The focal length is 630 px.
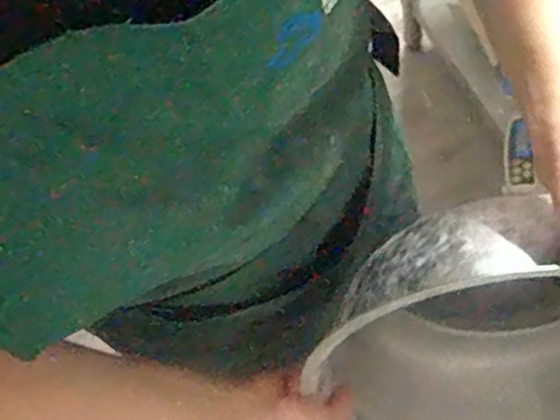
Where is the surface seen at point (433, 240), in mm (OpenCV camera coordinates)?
(104, 21, 410)

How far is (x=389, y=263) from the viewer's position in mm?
432

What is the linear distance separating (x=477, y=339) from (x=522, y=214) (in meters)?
0.230

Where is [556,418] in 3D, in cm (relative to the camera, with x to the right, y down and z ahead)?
(26.6, 20.2, 55.5)

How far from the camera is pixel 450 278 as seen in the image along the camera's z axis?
0.377 metres

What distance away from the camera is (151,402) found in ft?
1.485

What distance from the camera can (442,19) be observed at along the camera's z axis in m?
1.269

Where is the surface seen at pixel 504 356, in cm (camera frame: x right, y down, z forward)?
(21.8, 14.3, 57.4)

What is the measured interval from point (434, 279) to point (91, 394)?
23.4 centimetres

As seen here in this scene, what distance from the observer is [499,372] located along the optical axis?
22.76 inches

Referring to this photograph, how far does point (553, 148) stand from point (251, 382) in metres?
0.284

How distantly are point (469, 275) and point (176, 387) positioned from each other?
224mm

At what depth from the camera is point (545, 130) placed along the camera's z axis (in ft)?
1.041

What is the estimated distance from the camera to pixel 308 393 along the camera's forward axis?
1.580 ft

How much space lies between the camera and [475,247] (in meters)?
0.380

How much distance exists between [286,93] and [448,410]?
0.436 metres

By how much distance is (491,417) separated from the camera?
0.585 metres
